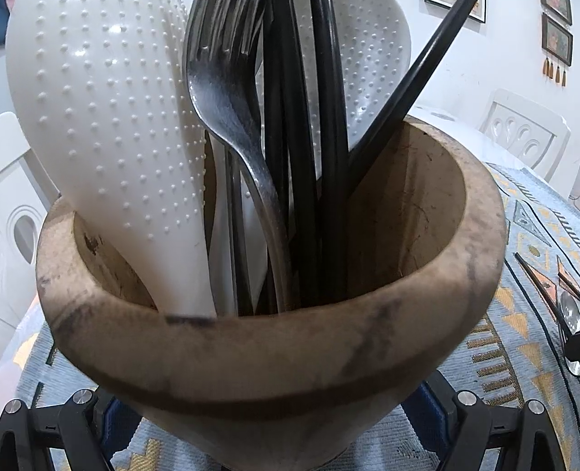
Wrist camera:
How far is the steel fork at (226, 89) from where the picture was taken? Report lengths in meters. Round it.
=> 0.06
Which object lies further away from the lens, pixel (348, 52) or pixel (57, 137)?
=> pixel (348, 52)
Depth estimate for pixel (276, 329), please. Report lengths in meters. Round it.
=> 0.03
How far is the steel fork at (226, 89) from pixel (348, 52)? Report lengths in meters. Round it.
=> 0.04
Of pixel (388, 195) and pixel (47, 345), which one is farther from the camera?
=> pixel (47, 345)
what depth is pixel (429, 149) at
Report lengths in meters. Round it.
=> 0.07
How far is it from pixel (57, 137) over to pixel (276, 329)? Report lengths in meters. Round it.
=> 0.05
